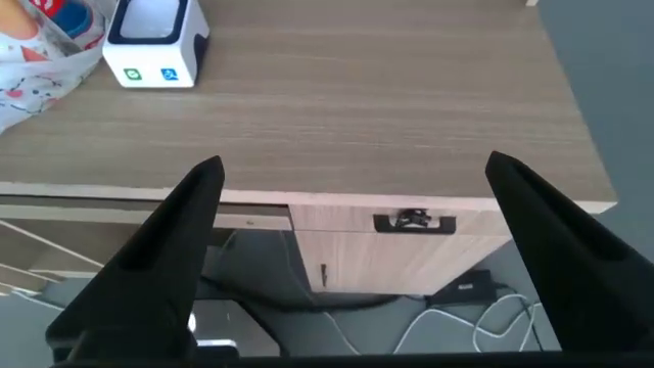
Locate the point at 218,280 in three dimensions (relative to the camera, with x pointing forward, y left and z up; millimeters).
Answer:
(983, 323, -287)

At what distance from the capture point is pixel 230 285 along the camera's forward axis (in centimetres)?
97.6

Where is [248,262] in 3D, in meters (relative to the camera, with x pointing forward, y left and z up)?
(1.009, 0.238, -0.239)

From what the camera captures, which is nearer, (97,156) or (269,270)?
(97,156)

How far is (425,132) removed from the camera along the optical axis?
1.329 feet

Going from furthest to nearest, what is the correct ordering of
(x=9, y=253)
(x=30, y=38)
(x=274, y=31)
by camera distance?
1. (x=9, y=253)
2. (x=274, y=31)
3. (x=30, y=38)

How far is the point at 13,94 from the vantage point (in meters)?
0.36

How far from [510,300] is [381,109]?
3.065ft

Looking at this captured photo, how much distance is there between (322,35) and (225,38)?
0.457 ft

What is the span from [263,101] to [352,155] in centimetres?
13.5

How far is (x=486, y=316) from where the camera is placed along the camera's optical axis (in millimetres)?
1034

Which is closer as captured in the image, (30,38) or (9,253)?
(30,38)

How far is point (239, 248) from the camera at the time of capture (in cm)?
102.9

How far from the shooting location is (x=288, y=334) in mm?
965

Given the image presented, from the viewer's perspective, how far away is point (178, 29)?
1.288ft

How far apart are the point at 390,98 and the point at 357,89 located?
4.5 centimetres

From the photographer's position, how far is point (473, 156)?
392mm

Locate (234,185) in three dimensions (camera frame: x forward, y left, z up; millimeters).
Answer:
(365, 102, -3)

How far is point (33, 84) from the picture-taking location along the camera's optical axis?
0.37 meters

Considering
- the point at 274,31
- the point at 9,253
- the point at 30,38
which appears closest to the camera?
the point at 30,38

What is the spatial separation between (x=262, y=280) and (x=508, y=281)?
2.563 ft

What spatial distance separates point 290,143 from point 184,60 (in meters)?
0.16
